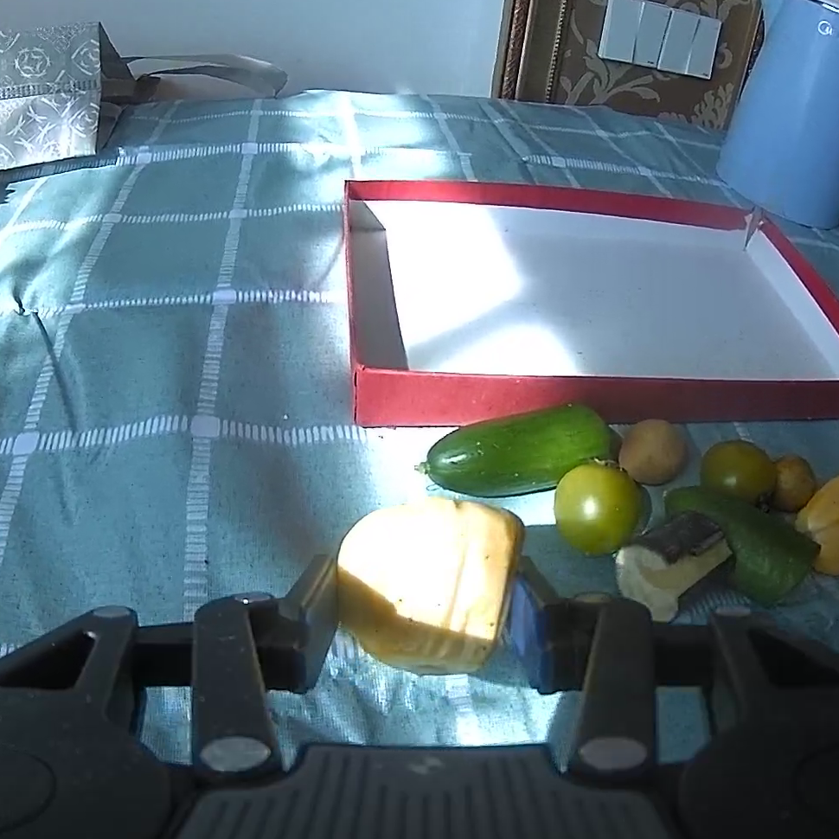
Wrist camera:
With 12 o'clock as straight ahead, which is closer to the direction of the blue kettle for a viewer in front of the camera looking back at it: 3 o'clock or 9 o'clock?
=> 9 o'clock.
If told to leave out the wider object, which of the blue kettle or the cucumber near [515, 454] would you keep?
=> The cucumber.
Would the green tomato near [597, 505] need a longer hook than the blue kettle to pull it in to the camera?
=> No.
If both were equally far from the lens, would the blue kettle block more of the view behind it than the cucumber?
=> Yes.
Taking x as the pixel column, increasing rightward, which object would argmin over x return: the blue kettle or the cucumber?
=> The cucumber.
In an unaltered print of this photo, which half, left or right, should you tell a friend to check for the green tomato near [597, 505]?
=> Right.
